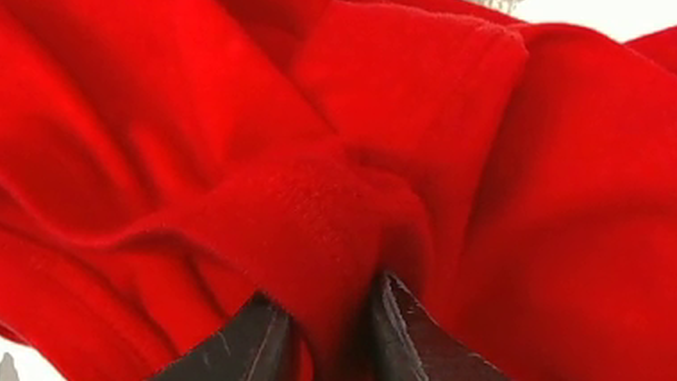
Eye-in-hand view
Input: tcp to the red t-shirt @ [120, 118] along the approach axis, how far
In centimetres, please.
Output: About 6.4 centimetres
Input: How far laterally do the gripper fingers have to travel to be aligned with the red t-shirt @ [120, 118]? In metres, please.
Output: Left by 0.061 metres
